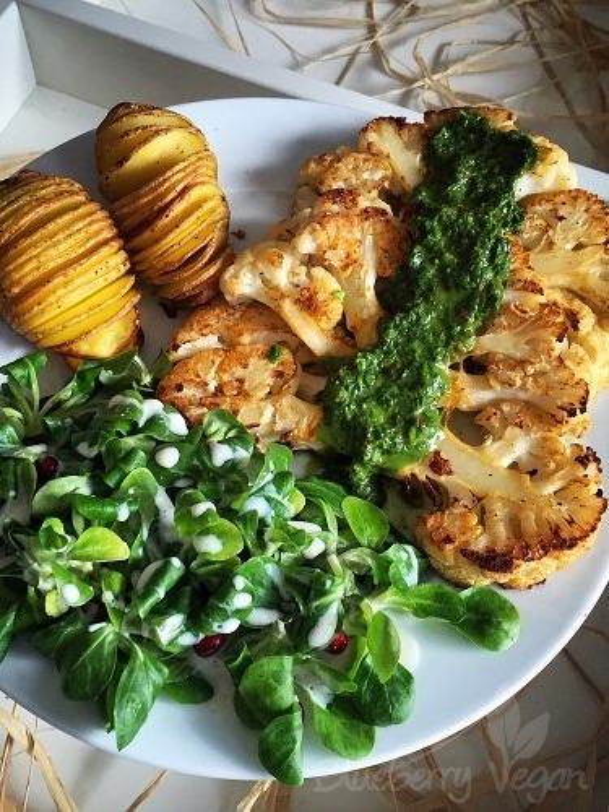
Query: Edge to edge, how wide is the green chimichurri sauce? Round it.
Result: 4 cm
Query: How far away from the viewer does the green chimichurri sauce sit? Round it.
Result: 69 cm
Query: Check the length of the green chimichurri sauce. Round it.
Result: 15 cm
